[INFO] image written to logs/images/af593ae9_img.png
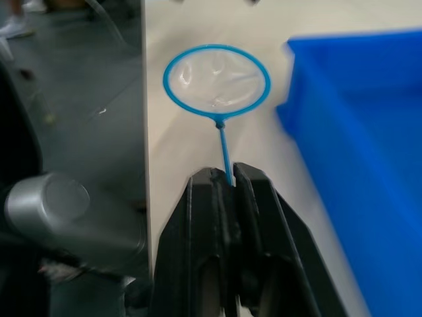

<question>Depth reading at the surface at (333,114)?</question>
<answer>Roughly 16.9 cm.</answer>
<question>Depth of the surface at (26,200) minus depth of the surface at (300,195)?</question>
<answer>The surface at (26,200) is farther by 11.7 cm.</answer>
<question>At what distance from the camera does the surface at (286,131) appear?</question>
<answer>Close to 25.5 cm.</answer>
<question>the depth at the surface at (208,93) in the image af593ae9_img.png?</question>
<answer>It's roughly 17.1 cm from the lens.</answer>
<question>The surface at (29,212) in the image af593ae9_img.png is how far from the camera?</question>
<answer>I'd estimate 33.1 cm.</answer>
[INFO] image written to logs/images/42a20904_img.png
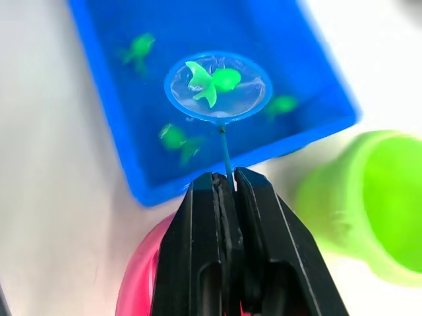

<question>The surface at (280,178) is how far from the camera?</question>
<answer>Its depth is about 25.0 cm.</answer>
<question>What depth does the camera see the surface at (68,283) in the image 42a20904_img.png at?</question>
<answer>Roughly 21.3 cm.</answer>
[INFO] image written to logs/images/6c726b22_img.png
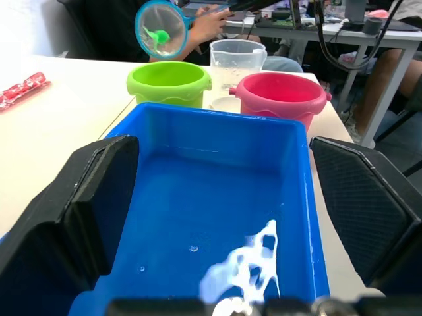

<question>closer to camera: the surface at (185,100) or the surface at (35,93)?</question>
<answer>It looks like the surface at (185,100) is nearer.</answer>
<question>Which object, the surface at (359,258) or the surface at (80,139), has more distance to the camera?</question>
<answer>The farther one is the surface at (80,139).</answer>
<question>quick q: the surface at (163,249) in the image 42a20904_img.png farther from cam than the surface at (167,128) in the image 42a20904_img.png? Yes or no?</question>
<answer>No</answer>
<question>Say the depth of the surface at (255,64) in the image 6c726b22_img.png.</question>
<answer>Depth: 46.3 cm.</answer>
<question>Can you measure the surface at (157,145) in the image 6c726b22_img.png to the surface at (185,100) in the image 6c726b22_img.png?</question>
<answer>approx 6.7 cm</answer>
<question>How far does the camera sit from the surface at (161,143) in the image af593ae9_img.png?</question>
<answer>The depth is 26.3 cm.</answer>
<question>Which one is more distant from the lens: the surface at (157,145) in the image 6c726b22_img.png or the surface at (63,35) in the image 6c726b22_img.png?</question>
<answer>the surface at (63,35) in the image 6c726b22_img.png</answer>
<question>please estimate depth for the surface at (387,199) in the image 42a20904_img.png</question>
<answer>Looks like 22.1 cm.</answer>
